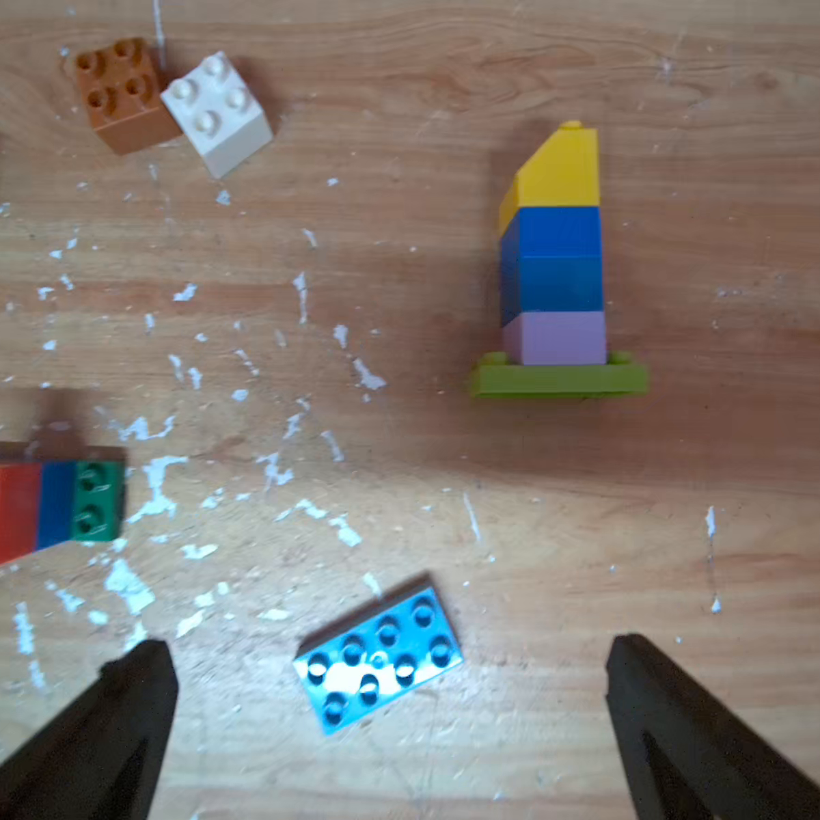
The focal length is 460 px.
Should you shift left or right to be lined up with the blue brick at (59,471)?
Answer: Left.
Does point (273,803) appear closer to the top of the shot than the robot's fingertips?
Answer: No.
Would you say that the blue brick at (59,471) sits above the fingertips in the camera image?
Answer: Yes.
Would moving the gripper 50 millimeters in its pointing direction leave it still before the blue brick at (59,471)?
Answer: Yes.
